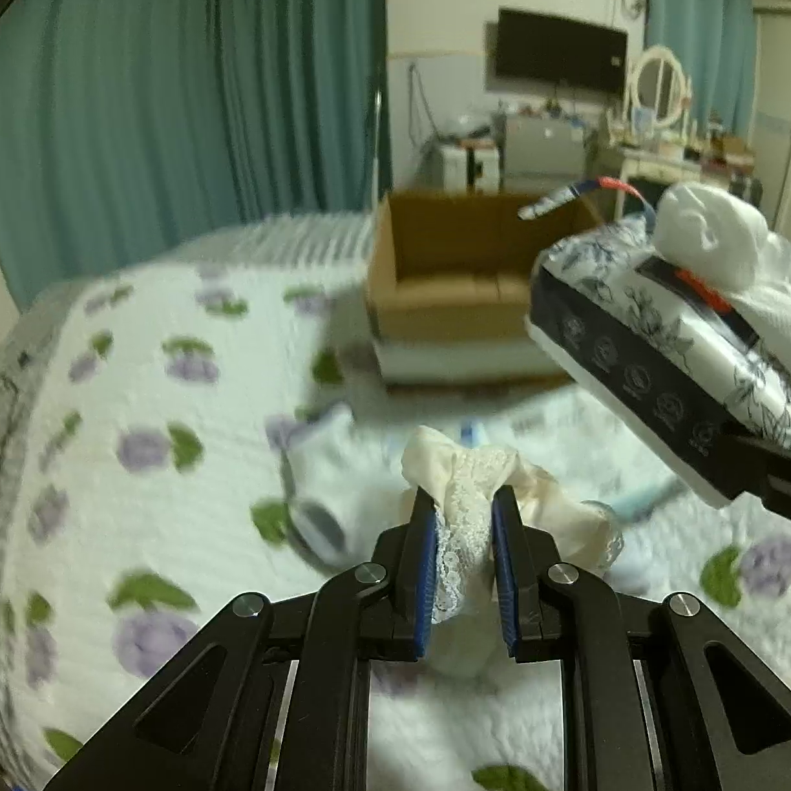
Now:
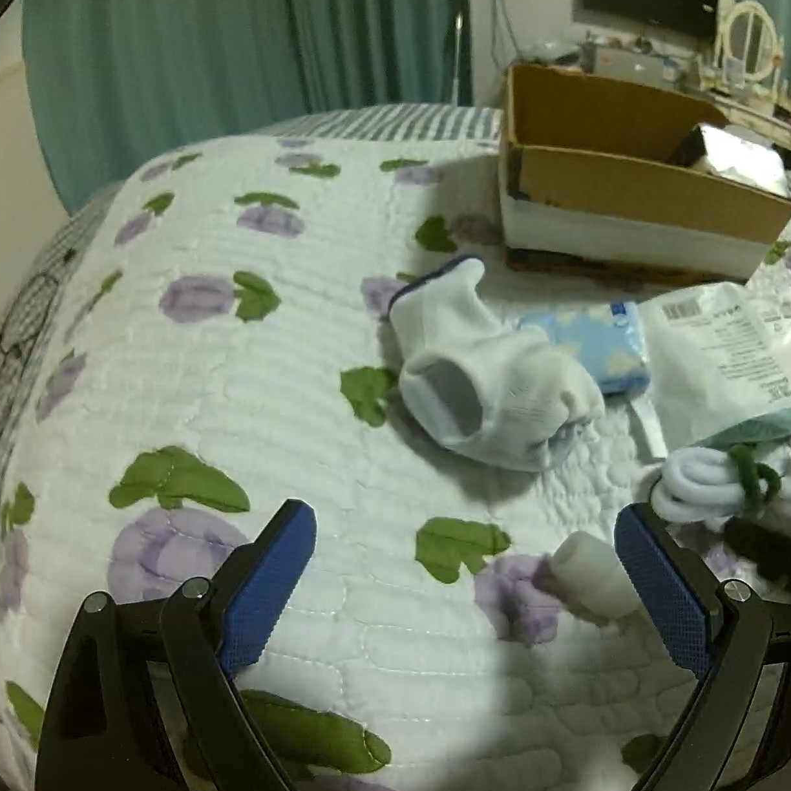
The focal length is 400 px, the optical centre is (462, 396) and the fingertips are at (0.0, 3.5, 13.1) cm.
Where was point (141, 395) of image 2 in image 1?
[114, 531]
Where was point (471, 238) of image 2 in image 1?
[356, 368]
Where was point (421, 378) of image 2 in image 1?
[303, 517]
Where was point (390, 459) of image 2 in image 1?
[290, 571]
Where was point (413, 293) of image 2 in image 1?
[298, 442]
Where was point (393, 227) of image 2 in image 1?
[293, 362]
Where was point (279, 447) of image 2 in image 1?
[212, 566]
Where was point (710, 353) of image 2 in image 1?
[549, 463]
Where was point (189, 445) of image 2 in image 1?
[153, 567]
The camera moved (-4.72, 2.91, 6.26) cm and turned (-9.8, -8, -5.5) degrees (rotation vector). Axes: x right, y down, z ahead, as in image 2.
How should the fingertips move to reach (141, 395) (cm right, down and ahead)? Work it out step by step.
Same point in image 1: (114, 531)
Lens distortion: too large to triangulate
Depth ≈ 12.0 cm
Right of the camera ≈ -12.6 cm
Down from the camera ≈ -0.1 cm
Offset = (right, down, depth) - fingertips = (-12.6, -0.1, 12.0) - (0.0, 3.5, 13.1) = (-12.6, -3.6, -1.1) cm
Between the fingers? no
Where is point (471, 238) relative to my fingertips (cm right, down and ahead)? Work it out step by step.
Same point in image 1: (356, 368)
Lens distortion: too large to triangulate
Depth ≈ 29.1 cm
Right of the camera ≈ 0.7 cm
Down from the camera ≈ -12.2 cm
Offset = (right, down, depth) - fingertips = (0.7, -12.2, 29.1) - (0.0, 3.5, 13.1) = (0.7, -15.7, 16.0) cm
Between the fingers? no
